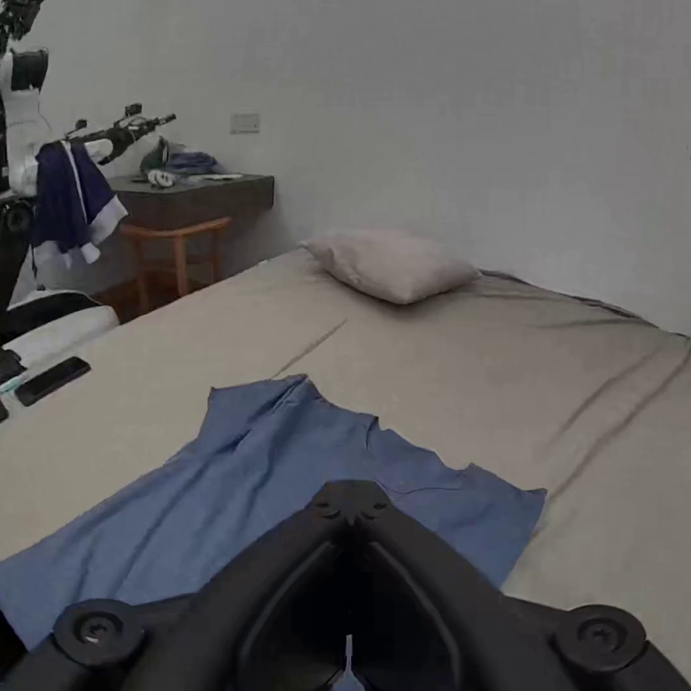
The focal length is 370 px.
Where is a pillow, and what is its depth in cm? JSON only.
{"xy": [389, 264], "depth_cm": 95.5}
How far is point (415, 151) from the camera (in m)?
1.26
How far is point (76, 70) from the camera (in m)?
1.18
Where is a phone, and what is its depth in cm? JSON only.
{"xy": [55, 377], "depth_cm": 55.2}
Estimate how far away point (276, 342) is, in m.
0.76
